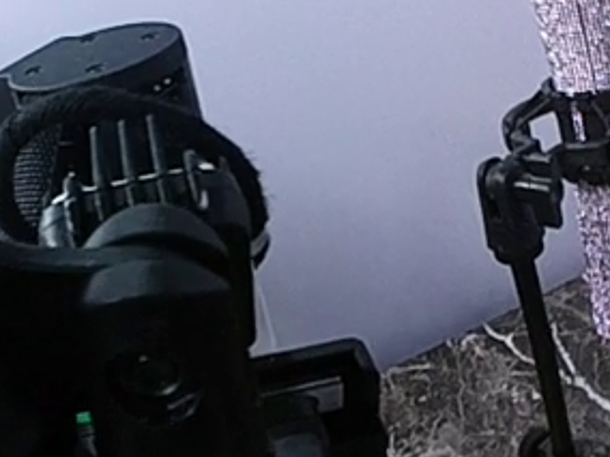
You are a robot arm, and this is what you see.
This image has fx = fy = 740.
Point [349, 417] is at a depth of 19.2 cm.
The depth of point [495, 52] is 67.9 cm.
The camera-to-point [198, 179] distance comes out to 12.0 cm.
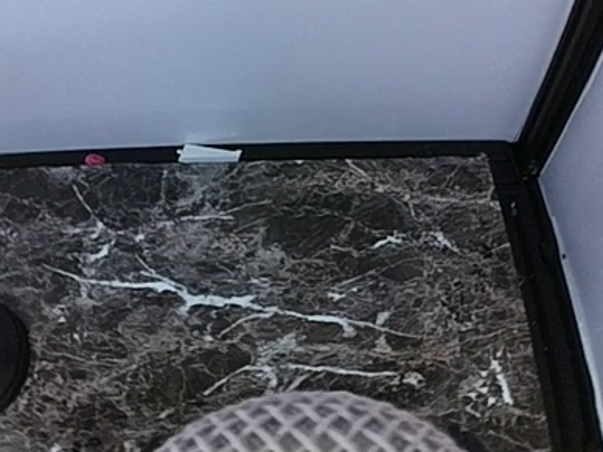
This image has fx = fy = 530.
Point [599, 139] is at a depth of 42.2 cm.
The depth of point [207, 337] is 41.1 cm.
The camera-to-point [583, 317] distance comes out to 45.1 cm.
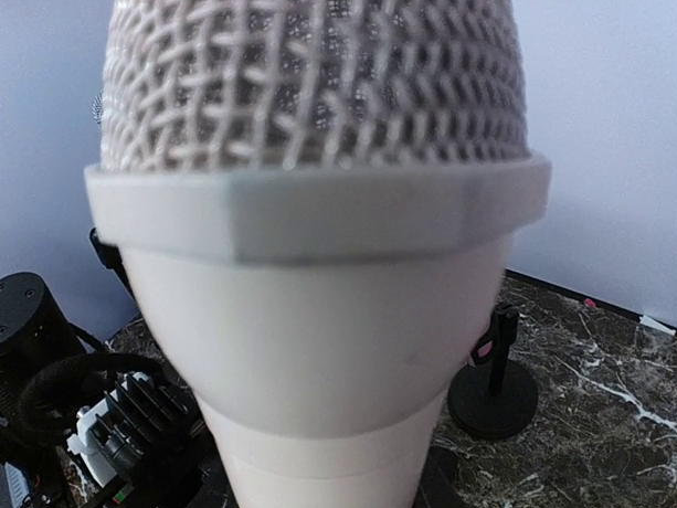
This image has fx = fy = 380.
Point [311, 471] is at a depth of 5.0 cm.
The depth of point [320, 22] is 3.4 cm.
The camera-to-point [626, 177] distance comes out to 37.6 cm.
